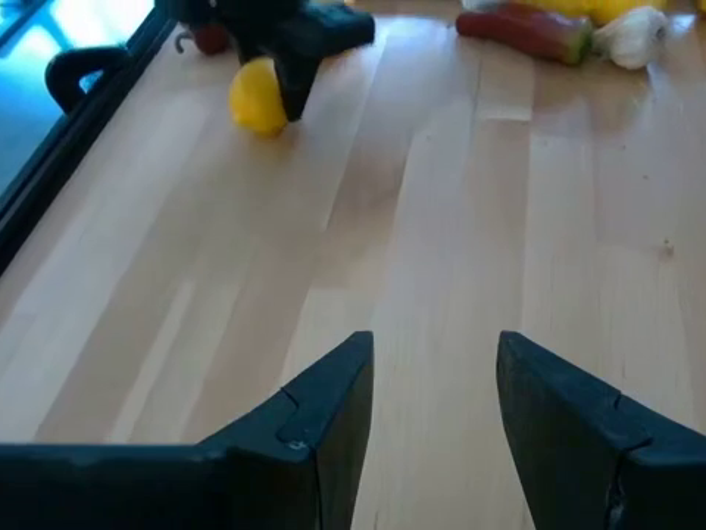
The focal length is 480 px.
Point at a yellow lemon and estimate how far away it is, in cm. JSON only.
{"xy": [255, 103], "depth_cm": 37.8}
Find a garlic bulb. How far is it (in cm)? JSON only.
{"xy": [628, 39], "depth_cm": 38.1}
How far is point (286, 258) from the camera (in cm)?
33.7
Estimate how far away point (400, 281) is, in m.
0.32
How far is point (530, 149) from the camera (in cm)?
36.8
